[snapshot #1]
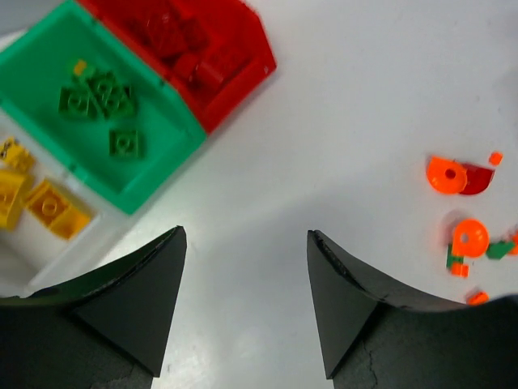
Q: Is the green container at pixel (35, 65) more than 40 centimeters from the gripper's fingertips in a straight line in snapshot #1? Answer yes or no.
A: No.
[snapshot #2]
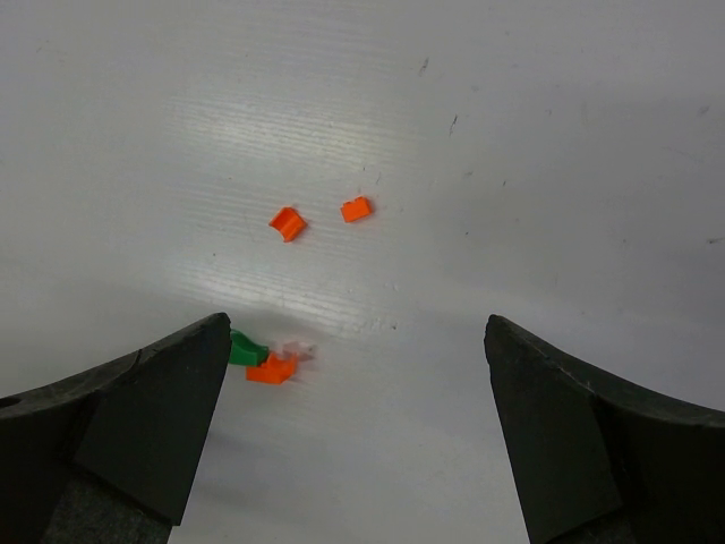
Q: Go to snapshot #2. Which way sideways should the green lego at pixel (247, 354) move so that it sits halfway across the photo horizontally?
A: right
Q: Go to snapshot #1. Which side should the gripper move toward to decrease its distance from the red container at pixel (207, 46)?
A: left
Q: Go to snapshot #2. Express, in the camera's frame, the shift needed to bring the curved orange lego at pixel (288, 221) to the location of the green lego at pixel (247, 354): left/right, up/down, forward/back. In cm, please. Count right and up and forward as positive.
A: [-3, -8, 1]
